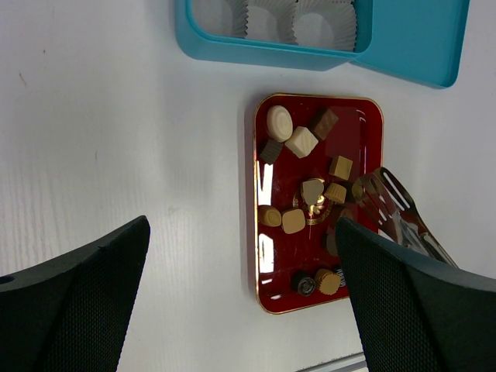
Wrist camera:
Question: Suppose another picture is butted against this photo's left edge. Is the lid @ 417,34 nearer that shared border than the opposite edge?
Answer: no

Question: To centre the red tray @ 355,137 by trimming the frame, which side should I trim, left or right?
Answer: left

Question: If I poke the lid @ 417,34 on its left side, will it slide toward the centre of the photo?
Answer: no

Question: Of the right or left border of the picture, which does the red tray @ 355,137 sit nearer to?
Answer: right

